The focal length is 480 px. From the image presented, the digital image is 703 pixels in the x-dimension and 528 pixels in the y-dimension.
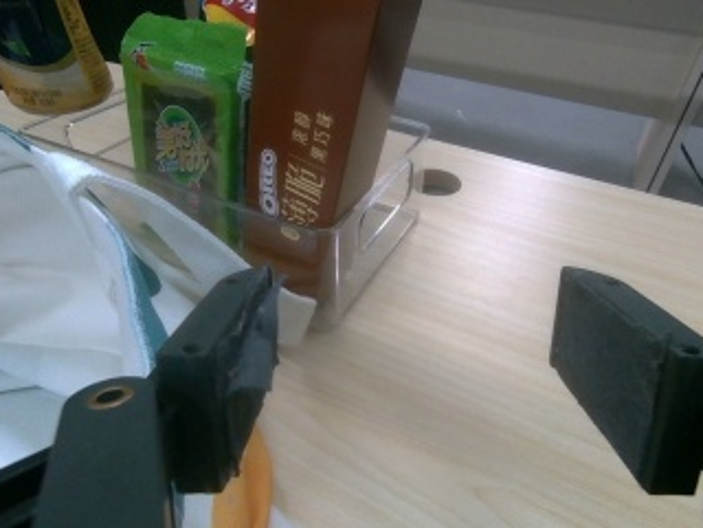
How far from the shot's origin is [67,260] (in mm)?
285

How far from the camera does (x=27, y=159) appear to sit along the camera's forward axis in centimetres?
16.6

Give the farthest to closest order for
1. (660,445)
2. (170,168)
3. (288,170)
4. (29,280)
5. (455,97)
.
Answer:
(455,97) → (170,168) → (29,280) → (288,170) → (660,445)

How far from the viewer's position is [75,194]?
0.143 meters

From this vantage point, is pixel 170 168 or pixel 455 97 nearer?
pixel 170 168

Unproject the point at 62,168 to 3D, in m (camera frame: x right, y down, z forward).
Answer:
(-0.087, -0.029, 0.147)

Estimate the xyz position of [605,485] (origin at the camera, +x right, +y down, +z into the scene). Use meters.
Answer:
(0.124, 0.108, 0.228)

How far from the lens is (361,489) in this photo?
0.228m

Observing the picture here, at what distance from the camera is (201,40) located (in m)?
0.277

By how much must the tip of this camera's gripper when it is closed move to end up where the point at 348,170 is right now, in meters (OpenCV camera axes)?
(-0.015, -0.052, 0.123)

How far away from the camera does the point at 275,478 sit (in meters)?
0.233

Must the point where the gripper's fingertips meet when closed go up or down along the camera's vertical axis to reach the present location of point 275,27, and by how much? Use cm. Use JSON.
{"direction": "up", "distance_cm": 10.7}

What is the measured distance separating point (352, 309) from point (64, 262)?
0.175 m

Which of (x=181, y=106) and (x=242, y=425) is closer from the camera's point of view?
(x=242, y=425)

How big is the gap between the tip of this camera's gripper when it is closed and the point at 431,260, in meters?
0.253

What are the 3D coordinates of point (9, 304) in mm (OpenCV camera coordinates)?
(-200, 24, 287)

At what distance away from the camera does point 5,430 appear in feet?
0.815

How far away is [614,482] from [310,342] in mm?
180

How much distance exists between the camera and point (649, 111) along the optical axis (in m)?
1.352

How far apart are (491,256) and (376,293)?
9.9 centimetres

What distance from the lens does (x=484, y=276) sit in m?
0.347

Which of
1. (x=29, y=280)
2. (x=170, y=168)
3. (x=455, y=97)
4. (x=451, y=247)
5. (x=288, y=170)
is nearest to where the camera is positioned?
(x=288, y=170)

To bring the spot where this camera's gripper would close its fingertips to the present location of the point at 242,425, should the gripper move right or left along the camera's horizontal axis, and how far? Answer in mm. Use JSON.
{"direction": "left", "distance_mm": 31}

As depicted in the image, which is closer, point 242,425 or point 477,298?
point 242,425

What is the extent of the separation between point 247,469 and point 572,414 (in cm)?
17.5

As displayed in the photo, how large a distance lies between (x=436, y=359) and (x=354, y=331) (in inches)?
2.14

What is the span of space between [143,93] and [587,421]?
33.4cm
